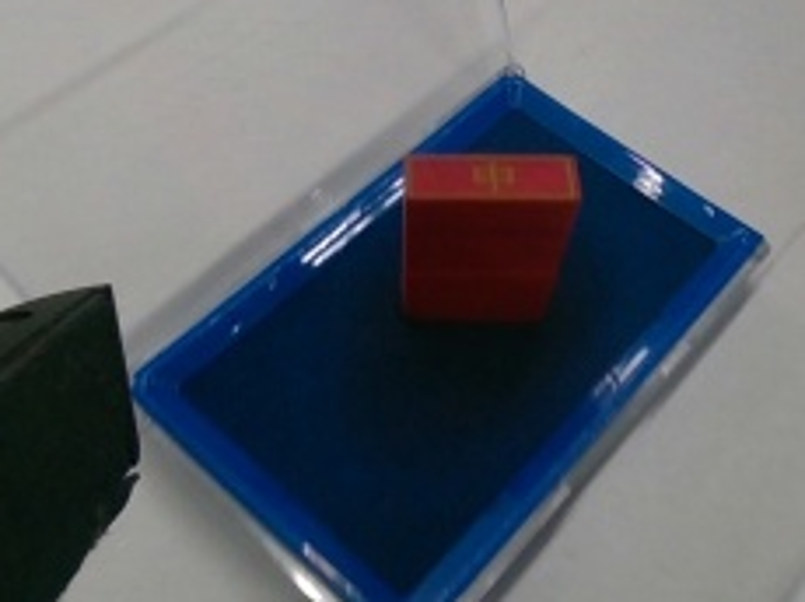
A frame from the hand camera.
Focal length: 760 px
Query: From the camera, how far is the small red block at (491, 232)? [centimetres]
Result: 14.4
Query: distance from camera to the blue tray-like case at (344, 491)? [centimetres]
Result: 15.4
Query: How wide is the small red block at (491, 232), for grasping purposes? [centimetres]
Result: 3.1
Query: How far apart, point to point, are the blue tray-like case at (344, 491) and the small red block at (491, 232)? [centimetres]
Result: 5.9
